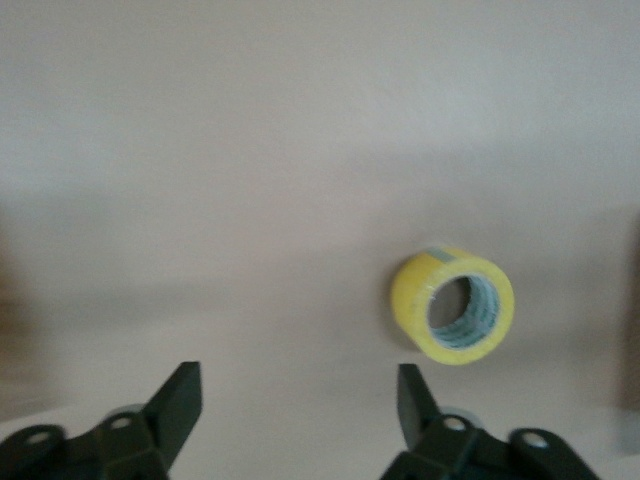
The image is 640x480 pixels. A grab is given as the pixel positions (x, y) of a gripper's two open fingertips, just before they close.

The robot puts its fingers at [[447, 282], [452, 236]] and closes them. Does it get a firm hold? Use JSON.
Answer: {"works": true}

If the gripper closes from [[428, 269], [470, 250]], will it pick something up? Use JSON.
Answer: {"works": false, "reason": "too_narrow"}

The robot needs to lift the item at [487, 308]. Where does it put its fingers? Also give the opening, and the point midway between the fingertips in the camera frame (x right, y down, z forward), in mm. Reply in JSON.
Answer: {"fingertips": [[410, 352], [434, 319]], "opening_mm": 42, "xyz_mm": [102, 94, 396]}

